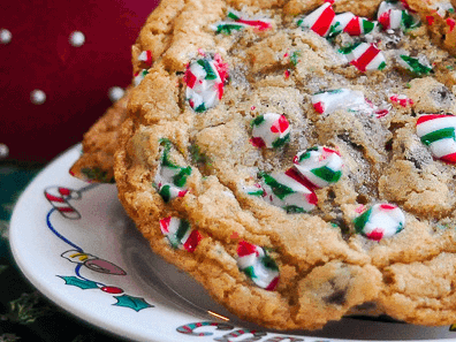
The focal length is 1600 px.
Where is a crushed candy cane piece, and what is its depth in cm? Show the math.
Pixel: (304, 179)
Edges: (273, 204), (340, 153)
Apparent size = √((340 - 273)² + (204 - 153)²) = 84 px
Physical size ≈ 1.7 cm
Distance = focal length × physical size / apparent size = 1600 × 1.7 / 84 = 32.4 cm
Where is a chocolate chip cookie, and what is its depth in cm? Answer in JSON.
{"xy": [349, 142], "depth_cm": 32.3}
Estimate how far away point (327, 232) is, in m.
0.310
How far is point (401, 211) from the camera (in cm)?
31.4
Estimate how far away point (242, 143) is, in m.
0.323
